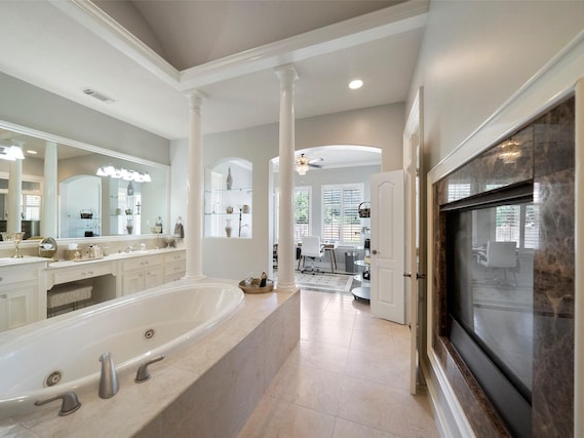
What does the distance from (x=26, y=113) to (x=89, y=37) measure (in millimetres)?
1573

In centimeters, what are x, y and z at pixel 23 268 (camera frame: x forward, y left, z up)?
(243, 288, -53)

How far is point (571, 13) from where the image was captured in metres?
0.59

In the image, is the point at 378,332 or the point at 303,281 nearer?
the point at 378,332

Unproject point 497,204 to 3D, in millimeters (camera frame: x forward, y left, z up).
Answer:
(913, -795, 56)

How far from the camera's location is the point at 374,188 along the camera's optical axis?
3234 mm

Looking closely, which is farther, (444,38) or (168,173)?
(168,173)

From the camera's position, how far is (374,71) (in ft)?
8.41

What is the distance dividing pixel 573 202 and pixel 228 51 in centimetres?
294

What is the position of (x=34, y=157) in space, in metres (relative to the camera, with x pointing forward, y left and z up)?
(2.87, 3.26, 0.78)

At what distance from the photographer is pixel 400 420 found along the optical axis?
5.14 feet

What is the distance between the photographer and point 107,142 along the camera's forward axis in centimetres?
368

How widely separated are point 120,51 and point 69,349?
8.77ft

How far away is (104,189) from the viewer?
12.2 feet

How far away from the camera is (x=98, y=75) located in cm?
265

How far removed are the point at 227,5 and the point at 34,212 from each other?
3347 mm

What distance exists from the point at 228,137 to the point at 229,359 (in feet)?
12.4

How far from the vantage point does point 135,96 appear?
3.12 metres

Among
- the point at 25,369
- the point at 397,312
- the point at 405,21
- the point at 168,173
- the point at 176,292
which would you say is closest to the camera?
the point at 25,369

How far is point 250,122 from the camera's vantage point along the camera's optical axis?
12.8 ft

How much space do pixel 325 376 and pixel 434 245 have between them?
4.59ft

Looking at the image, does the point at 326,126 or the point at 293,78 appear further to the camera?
the point at 326,126

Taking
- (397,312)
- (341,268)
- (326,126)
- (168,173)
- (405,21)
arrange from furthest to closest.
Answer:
(341,268) > (168,173) > (326,126) > (397,312) > (405,21)
